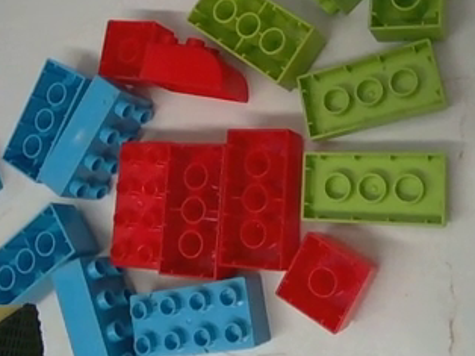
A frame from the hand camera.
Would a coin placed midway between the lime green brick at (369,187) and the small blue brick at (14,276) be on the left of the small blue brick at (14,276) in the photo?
no
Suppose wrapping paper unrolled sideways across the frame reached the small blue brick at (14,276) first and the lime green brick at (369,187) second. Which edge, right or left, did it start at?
left
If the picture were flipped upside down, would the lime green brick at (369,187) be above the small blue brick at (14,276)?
no
